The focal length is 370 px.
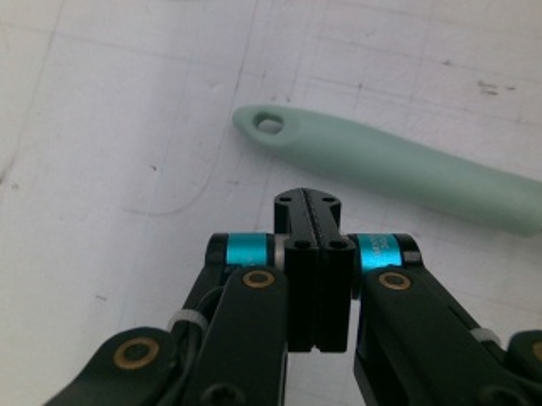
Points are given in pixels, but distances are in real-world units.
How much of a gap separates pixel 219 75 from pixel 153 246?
3.43 inches

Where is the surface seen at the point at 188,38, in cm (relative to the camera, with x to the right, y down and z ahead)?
(-4.0, -8.1, 18.0)

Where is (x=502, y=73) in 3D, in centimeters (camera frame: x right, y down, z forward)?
(10.4, -5.8, 16.5)

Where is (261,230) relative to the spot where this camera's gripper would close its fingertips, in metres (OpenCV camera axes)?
(-0.013, 0.005, 0.054)

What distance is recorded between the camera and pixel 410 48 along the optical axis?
17.0 centimetres

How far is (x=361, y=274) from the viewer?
2.93 inches

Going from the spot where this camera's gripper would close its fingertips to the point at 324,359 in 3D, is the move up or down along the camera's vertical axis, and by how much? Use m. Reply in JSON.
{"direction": "down", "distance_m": 0.061}

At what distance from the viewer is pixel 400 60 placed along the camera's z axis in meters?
0.17

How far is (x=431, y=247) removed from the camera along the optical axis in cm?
16.0

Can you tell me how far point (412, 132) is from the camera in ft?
0.54

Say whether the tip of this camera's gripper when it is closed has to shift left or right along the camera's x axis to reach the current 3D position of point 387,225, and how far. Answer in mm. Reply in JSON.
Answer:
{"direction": "right", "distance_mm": 43}

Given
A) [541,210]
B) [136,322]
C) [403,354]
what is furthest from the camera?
[136,322]

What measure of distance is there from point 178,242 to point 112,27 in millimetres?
114

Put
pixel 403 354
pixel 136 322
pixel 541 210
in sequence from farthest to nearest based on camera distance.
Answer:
pixel 136 322 → pixel 541 210 → pixel 403 354

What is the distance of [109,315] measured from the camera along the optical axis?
17.0cm

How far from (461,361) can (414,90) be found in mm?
144

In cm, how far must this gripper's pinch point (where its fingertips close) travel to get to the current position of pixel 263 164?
6.3

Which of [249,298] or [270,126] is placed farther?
[270,126]

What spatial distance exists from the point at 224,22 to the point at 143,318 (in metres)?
0.15

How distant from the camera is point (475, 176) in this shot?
0.15 m

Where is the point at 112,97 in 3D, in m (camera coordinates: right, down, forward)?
(-0.078, -0.052, 0.180)

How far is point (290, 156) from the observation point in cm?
15.6

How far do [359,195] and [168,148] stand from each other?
92 millimetres

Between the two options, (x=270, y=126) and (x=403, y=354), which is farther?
(x=270, y=126)

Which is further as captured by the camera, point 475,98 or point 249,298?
point 475,98

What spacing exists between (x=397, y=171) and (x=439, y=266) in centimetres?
4.6

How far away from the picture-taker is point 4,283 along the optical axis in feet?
0.58
